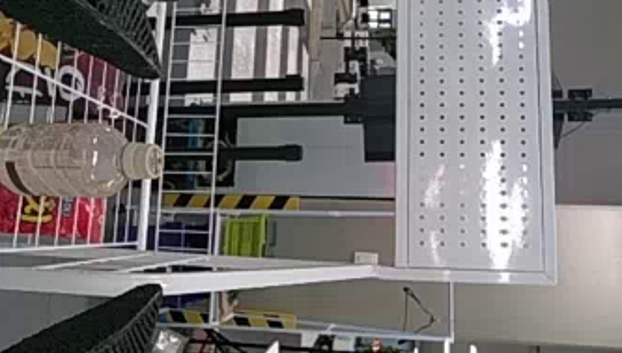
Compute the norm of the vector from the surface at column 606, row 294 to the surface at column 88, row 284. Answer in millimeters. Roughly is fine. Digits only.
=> 2283
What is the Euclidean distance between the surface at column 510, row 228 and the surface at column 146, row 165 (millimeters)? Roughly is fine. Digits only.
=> 416
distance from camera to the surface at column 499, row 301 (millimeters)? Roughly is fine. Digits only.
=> 1959
